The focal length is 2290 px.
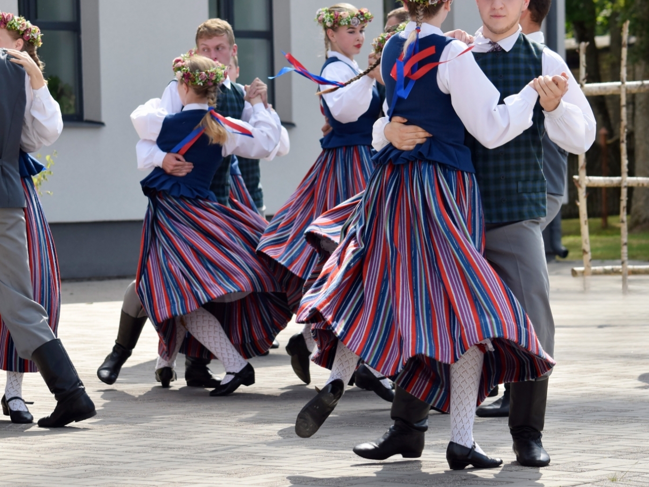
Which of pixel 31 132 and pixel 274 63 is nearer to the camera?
pixel 31 132

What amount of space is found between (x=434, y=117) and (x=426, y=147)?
0.11 m

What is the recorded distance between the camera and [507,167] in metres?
7.89

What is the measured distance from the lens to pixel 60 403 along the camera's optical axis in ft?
30.5

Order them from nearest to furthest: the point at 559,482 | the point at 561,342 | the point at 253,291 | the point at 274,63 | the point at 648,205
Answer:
1. the point at 559,482
2. the point at 253,291
3. the point at 561,342
4. the point at 274,63
5. the point at 648,205

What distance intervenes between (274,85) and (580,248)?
9867 mm

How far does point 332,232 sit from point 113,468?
122 inches

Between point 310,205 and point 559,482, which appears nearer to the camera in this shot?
point 559,482

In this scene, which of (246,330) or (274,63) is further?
(274,63)

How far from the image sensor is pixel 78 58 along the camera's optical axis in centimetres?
2380

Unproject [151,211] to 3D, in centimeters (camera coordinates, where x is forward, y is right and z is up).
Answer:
(1169, -88, 16)

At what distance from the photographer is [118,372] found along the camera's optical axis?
12.0 meters

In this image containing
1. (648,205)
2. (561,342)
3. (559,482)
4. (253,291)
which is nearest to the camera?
(559,482)

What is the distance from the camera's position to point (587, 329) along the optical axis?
54.5 feet

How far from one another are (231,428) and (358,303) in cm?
192

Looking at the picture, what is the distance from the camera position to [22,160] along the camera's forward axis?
9750 mm

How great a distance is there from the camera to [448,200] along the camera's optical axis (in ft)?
25.0

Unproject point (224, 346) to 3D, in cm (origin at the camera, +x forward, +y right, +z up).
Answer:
(1138, -49, -51)

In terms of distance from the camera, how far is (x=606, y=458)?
8017mm

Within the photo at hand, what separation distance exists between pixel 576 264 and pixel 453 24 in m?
3.33

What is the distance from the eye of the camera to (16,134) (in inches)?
366

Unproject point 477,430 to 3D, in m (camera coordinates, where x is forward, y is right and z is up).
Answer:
(9.35, 0.62, -0.76)

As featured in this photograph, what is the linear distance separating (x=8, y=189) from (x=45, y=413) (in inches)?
55.9
